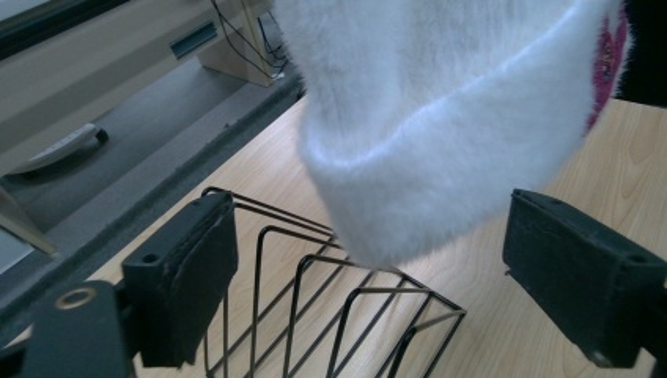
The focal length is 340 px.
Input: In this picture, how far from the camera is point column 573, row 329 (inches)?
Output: About 2.9 inches
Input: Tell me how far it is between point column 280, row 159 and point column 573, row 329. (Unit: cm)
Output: About 44.5 centimeters
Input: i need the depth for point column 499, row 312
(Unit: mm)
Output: About 311 millimeters
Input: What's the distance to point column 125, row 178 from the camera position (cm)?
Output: About 142.7 centimeters
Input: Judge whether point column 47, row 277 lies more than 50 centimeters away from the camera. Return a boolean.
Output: True
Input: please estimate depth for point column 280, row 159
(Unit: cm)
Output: About 49.3 centimeters
